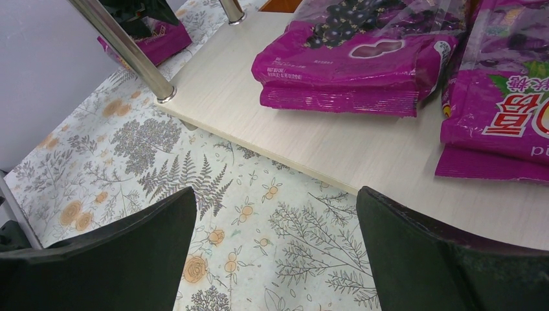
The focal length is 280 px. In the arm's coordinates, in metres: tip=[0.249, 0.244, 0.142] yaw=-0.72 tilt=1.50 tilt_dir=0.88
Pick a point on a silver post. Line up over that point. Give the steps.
Silver post: at (119, 42)
Spot straight below the gripper: (329, 260)
Gap right in the image ≈ -0.176 m
Gap up in the image ≈ 0.206 m
Image right, in the arm's axes = (cos(yaw), sin(yaw)) = (cos(-0.72), sin(-0.72)) = (0.752, -0.659)
Image up, in the arm's axes = (-sin(yaw), cos(yaw)) = (0.659, 0.752)
Move = gap right × image right + gap up × image up = -0.176 × (0.752, -0.659) + 0.206 × (0.659, 0.752) = (0.003, 0.271) m
Goal = tip + move = (0.249, 0.244) + (0.003, 0.271) = (0.252, 0.515) m
Length of the move = √(0.003² + 0.271²) = 0.271 m
Lined up already (within 0.02 m)? 0.271 ≥ 0.02, so no
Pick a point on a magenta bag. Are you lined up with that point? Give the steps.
Magenta bag: at (355, 59)
Spot straight below the gripper: (329, 260)
Gap right in the image ≈ 0.057 m
Gap up in the image ≈ 0.110 m
Image right, in the arm's axes = (cos(yaw), sin(yaw)) = (cos(-0.72), sin(-0.72)) = (0.752, -0.659)
Image up, in the arm's axes = (-sin(yaw), cos(yaw)) = (0.659, 0.752)
Move = gap right × image right + gap up × image up = 0.057 × (0.752, -0.659) + 0.110 × (0.659, 0.752) = (0.115, 0.045) m
Goal = tip + move = (0.249, 0.244) + (0.115, 0.045) = (0.364, 0.289) m
Length of the move = √(0.115² + 0.045²) = 0.123 m
Lined up (within 0.02 m)? 0.123 ≥ 0.02, so no
